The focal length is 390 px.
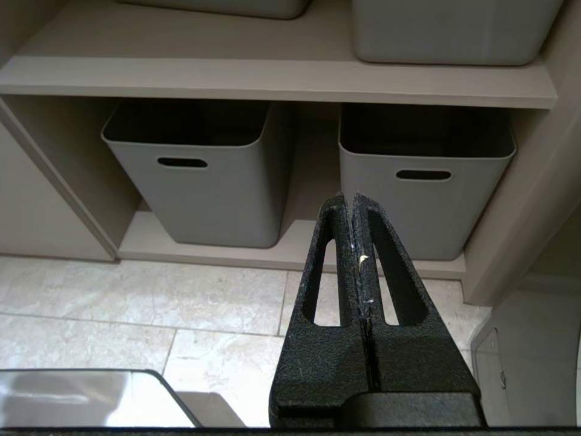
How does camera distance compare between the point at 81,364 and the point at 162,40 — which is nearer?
the point at 162,40

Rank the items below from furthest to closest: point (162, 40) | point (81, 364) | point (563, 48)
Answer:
point (81, 364) → point (162, 40) → point (563, 48)

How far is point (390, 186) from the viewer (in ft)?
1.938

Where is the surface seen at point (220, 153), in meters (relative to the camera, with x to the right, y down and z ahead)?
(-0.104, -0.097, 0.597)

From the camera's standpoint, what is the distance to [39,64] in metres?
0.561

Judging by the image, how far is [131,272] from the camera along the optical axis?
0.859 meters

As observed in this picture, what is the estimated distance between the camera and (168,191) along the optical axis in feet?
2.264

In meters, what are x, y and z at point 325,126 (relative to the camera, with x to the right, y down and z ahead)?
(0.093, -0.239, 1.013)

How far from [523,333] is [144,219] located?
2.491 feet

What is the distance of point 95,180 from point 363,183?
504 millimetres

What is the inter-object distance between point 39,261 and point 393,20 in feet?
2.858

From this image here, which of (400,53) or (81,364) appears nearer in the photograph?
(400,53)

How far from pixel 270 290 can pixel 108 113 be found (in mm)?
466

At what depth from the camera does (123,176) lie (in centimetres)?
84.8

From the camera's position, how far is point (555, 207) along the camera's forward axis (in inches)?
19.27

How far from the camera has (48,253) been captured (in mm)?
864

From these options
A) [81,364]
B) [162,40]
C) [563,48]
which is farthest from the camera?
[81,364]

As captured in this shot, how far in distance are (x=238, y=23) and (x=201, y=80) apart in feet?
0.462

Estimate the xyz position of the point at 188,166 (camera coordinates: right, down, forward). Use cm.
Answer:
(-16.3, -8.4, 64.5)

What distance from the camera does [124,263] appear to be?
87.6cm

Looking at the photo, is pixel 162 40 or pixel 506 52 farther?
pixel 162 40

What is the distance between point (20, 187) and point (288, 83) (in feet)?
1.650

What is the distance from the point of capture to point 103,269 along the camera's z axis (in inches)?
34.31
